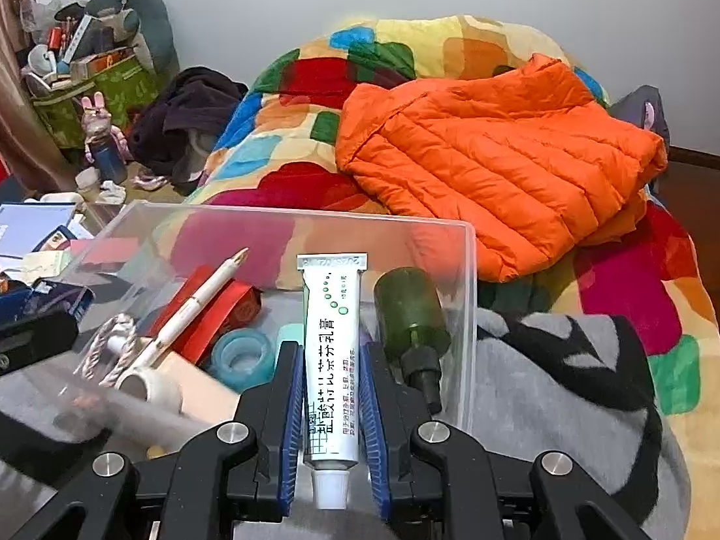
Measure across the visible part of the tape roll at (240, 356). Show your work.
Physical size ≈ 4.2 cm
Edge pixels: (227, 386), (261, 329)
Size in the image = √((261 − 227)² + (386 − 329)²) = 66 px
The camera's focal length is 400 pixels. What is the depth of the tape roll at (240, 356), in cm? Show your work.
Distance from the camera = focal length × physical size ÷ size in the image = 400 × 4.2 ÷ 66 = 25.5 cm
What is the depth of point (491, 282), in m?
0.40
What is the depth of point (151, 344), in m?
0.24
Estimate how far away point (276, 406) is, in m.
0.09
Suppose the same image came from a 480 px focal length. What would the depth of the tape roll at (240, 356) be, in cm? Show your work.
Distance from the camera = focal length × physical size ÷ size in the image = 480 × 4.2 ÷ 66 = 30.5 cm
